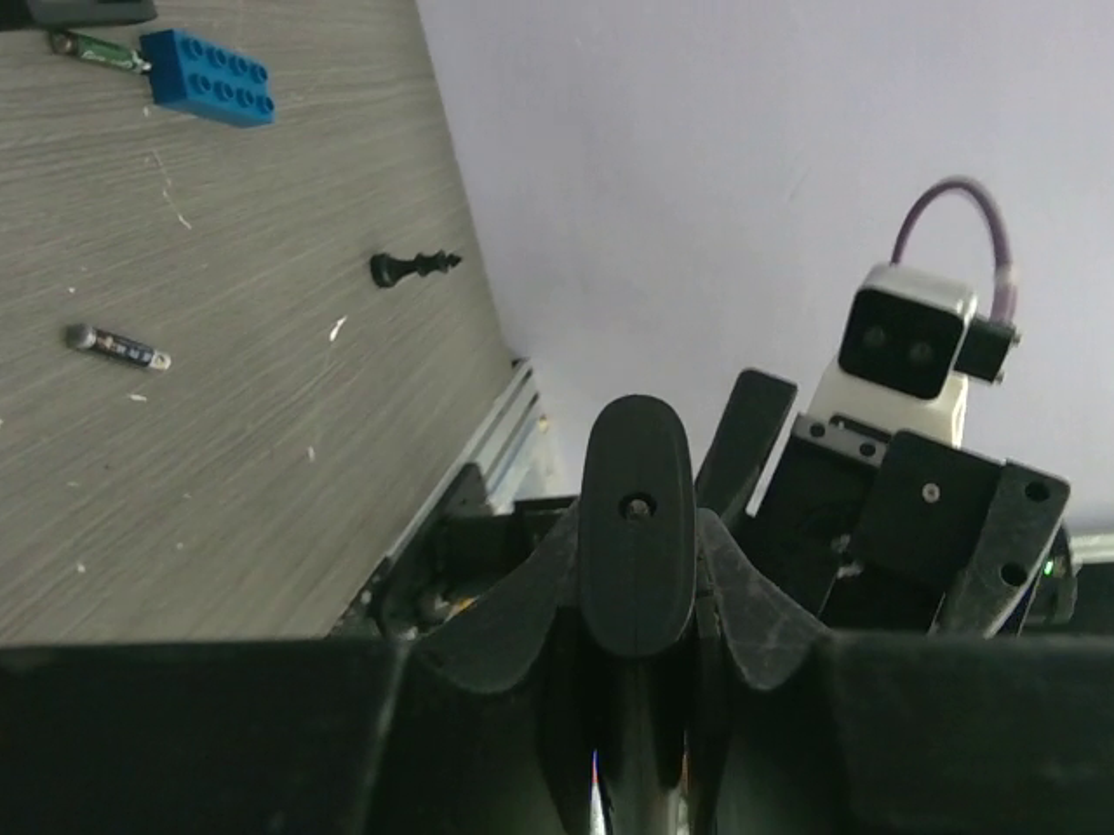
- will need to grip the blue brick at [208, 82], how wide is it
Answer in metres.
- 0.036m
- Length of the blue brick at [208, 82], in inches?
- 2.4in
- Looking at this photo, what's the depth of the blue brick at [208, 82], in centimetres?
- 36.2cm
